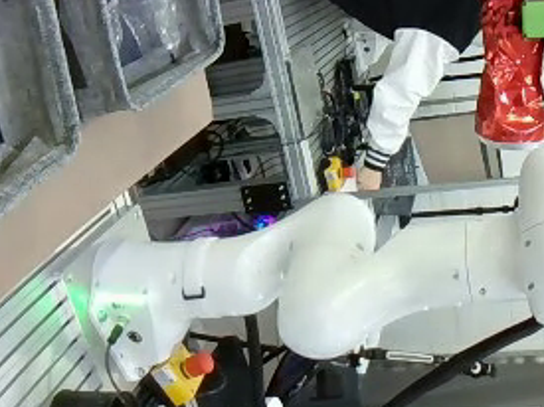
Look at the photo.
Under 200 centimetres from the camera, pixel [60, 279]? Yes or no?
yes
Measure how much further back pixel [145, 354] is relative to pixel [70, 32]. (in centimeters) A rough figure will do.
Something like 33 centimetres.
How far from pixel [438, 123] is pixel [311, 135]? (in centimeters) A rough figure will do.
Somewhere around 84 centimetres.
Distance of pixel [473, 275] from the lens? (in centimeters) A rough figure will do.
Approximately 81 centimetres.
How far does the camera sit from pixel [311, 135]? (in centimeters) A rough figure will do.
Around 215 centimetres.
